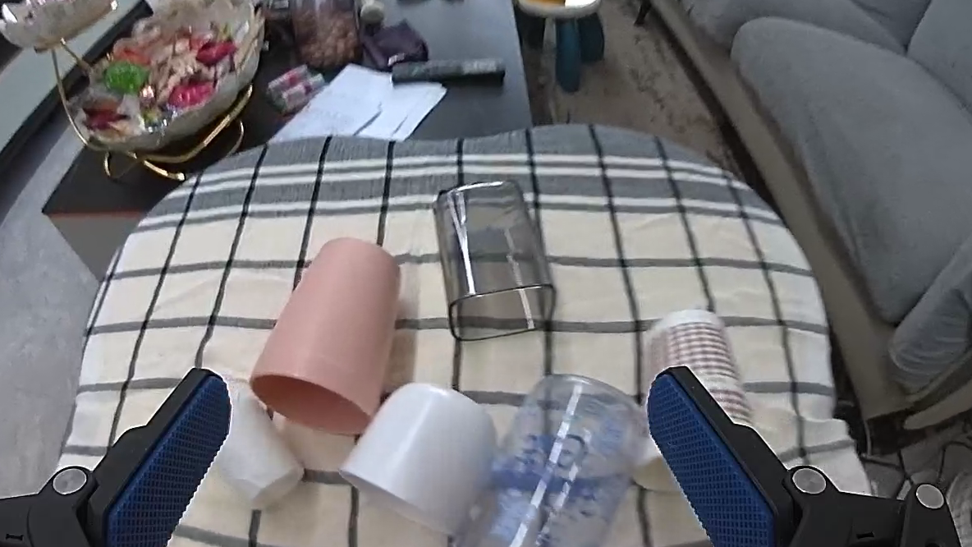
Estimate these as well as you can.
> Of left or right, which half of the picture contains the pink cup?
left
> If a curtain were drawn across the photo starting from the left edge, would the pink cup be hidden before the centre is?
yes
